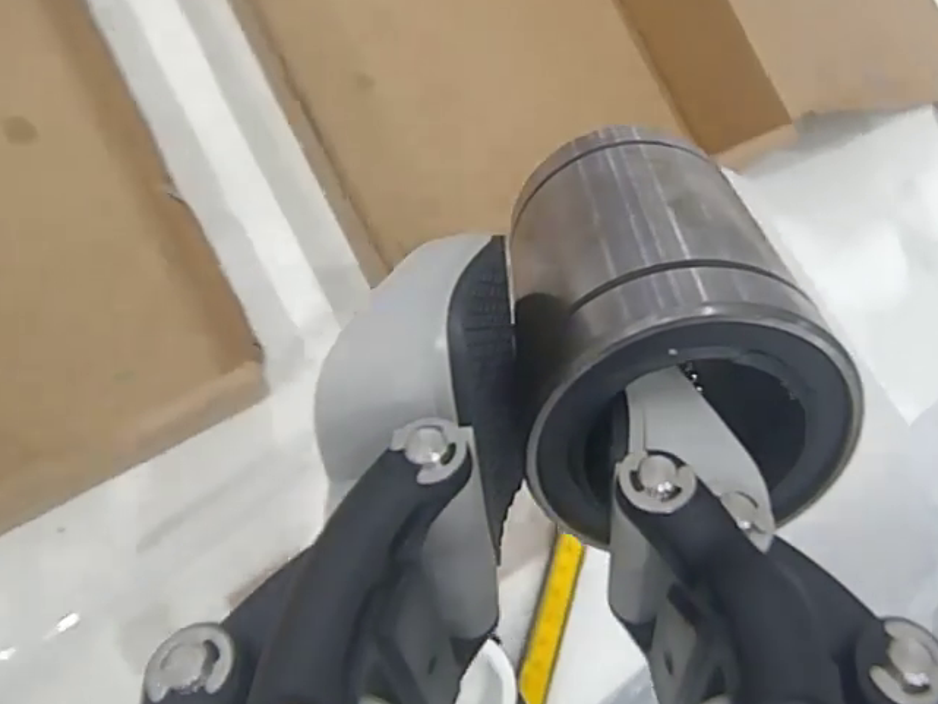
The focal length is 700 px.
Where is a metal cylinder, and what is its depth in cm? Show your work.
Location: (638, 256)
Edges: (518, 343), (819, 316)
Apparent span = sqrt((819 - 518)**2 + (343 - 316)**2) = 302 px
Actual span ~ 5.1 cm
Depth = focal length * actual span / apparent span = 700 * 5.1 / 302 = 11.8 cm
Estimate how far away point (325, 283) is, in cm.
31.0
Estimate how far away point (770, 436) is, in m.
0.130
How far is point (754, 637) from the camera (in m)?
0.073
